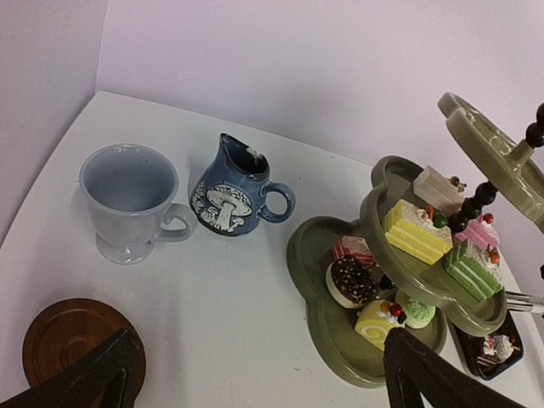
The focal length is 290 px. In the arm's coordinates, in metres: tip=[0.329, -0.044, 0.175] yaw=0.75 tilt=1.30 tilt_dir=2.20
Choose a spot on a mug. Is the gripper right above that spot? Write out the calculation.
Mug: at (129, 183)
Where the gripper would land: (184, 399)
Error right in the image ≈ -0.096 m
Error up in the image ≈ 0.173 m
Image right, in the arm's axes = (cos(yaw), sin(yaw)) = (cos(0.75), sin(0.75)) = (0.732, 0.682)
Image up, in the arm's axes = (-sin(yaw), cos(yaw)) = (-0.682, 0.732)
Move = error right · image right + error up · image up = -0.096 · (0.732, 0.682) + 0.173 · (-0.682, 0.732) = (-0.188, 0.061) m
Goal = tip + move = (0.329, -0.044) + (-0.188, 0.061) = (0.141, 0.017) m
Length of the move = √((-0.188)² + 0.061²) = 0.198 m
Lined up (within 0.02 m)? 0.198 ≥ 0.02, so no
